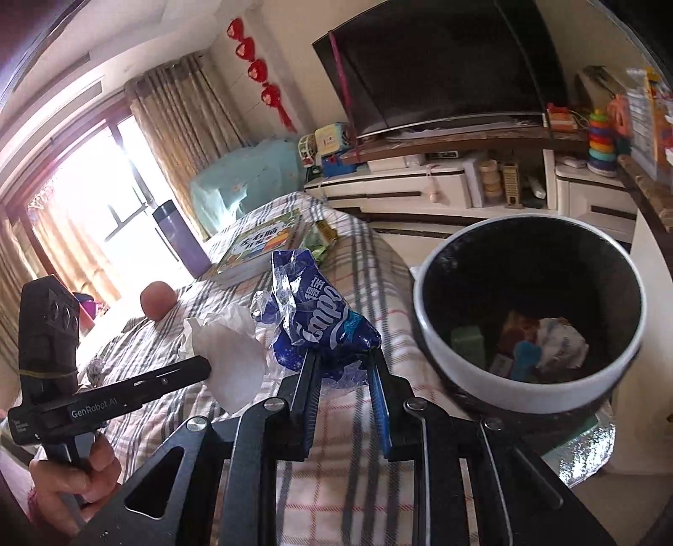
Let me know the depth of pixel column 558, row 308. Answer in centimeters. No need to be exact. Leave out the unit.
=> 22
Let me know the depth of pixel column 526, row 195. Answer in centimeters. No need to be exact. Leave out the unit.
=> 85
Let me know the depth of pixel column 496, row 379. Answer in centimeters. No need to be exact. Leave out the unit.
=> 11
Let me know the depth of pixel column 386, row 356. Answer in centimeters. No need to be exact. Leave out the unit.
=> 18
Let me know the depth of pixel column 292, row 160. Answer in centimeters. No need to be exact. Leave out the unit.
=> 157
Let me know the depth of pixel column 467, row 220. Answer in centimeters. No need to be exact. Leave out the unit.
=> 102
